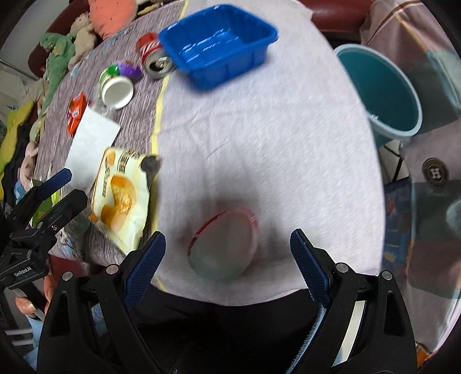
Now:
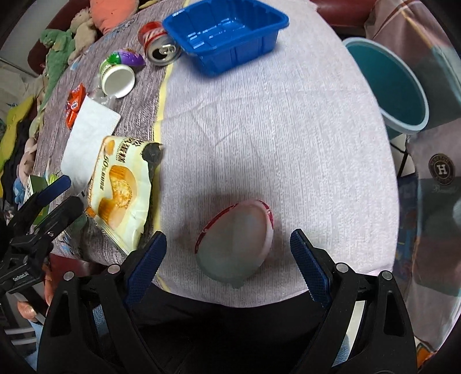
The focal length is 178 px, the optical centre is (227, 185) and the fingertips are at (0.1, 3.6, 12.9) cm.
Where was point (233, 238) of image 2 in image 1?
[221, 242]
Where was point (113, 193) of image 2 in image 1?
[115, 200]
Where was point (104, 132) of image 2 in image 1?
[105, 142]
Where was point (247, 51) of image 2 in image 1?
[238, 65]
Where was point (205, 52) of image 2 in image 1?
[198, 69]
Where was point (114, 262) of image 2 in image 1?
[114, 263]
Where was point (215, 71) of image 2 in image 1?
[208, 84]
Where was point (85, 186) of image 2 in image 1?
[87, 191]
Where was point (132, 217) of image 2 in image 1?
[132, 223]
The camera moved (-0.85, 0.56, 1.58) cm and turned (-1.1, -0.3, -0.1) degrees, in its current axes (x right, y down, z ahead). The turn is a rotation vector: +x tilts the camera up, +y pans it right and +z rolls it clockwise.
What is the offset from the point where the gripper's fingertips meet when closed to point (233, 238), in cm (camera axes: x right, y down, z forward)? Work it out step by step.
Match in image 1: (221, 242)
Lens distortion: small
Without the rotation = (221, 242) rotated by (1.1, 0.3, 0.1) degrees = (222, 238)
Shift in x = 222 - 233 = -11 px
Pixels from centre = 222 - 227 = -5 px
Depth = (focal length * move right - pixels from centre * move ahead) / shift = (178 * (-0.85) - (-5) * 1.58) / (-11) = (-151.3 - (-7.9)) / (-11) = -143.4 / (-11) = 13.0 cm
Right of the camera = (x - centre x) * depth / focal length = (233 - 227) * 13.0 / 178 = 0.4 cm
Down from the camera = (y - centre y) * depth / focal length = (238 - 185) * 13.0 / 178 = 3.9 cm
Offset = (right, down, depth) - fingertips = (0.4, 3.9, 13.0) - (0.1, 3.6, 12.9) = (0.3, 0.3, 0.1) cm
Between the fingers? yes
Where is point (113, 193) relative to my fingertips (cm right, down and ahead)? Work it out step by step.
Match in image 1: (115, 200)
Lens distortion: too large to triangulate
Depth by eye ~ 15.4 cm
Right of the camera ~ -11.7 cm
Down from the camera ~ 0.8 cm
Offset = (right, down, depth) - fingertips = (-11.7, 0.8, 15.4) - (0.1, 3.6, 12.9) = (-11.8, -2.8, 2.5) cm
Between the fingers? no
